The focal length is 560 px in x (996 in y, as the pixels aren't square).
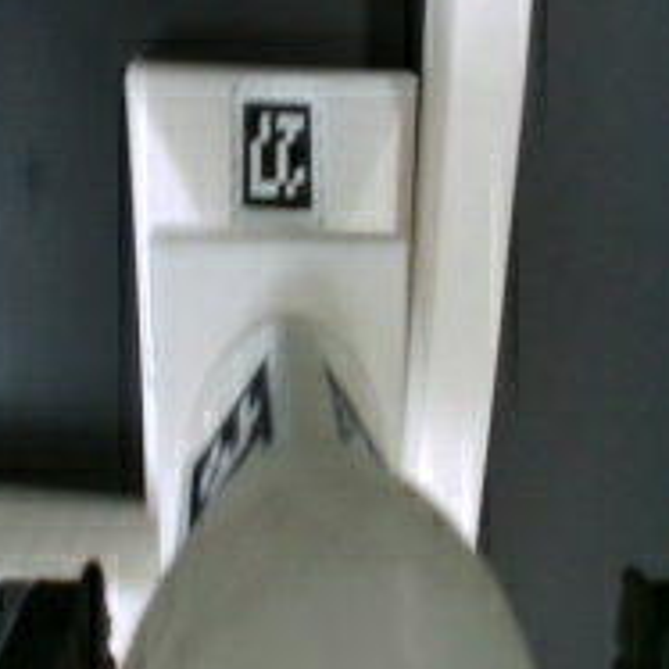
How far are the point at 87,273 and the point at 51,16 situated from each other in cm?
4.5

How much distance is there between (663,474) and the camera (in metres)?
0.217

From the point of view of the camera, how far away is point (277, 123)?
16.0cm

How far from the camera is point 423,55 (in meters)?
0.176

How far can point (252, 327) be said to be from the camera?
122 mm

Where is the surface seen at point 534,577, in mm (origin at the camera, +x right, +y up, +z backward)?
(77, -53, -220)

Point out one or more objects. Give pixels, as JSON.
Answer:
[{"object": "bulb", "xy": [320, 563]}]

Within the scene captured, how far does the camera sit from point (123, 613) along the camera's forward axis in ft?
0.562

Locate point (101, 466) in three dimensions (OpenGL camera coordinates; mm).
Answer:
(-80, -26, -194)

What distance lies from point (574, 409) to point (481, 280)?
6.9 cm

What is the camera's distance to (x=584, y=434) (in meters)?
0.210

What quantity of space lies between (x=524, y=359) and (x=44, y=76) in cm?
16.5

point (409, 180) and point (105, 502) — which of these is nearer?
point (409, 180)

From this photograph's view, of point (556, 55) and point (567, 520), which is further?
point (567, 520)

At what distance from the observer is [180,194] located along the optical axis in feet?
0.525

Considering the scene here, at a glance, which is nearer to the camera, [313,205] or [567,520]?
[313,205]

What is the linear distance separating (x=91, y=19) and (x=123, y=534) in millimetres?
92

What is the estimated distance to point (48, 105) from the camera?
0.559 feet
